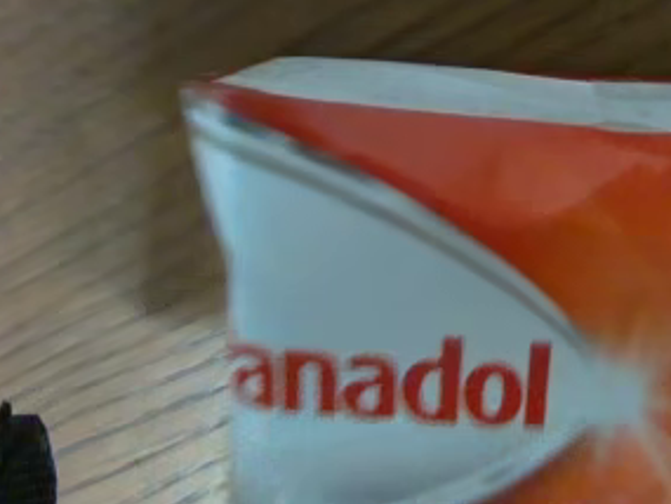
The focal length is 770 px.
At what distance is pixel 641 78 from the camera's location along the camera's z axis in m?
0.09

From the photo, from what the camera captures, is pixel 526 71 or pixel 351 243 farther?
pixel 526 71

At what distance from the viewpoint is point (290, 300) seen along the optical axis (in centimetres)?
7.4

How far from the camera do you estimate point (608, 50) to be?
94mm

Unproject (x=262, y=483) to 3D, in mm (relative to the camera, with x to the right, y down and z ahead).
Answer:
(-7, 23, 81)

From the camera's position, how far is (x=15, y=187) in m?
0.12

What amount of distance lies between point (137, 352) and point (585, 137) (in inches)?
3.29

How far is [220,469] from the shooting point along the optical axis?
12.9 cm

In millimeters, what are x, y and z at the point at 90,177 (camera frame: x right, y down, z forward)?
(-36, -11, 119)

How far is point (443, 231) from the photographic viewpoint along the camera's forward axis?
0.07 m

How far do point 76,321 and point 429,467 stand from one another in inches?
2.85

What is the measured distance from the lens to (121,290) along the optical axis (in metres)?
0.12

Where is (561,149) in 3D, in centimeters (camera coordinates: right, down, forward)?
(2.1, -0.9, 6.7)

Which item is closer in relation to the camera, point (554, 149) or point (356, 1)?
point (554, 149)

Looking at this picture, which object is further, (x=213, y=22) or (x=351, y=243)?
(x=213, y=22)

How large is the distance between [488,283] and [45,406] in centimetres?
9.1

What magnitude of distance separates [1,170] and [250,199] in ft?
0.22

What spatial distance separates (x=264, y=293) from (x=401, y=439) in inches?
0.77

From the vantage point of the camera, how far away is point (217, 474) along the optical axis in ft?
0.42

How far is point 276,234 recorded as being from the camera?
0.07 m

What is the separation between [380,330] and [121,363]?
0.07 meters
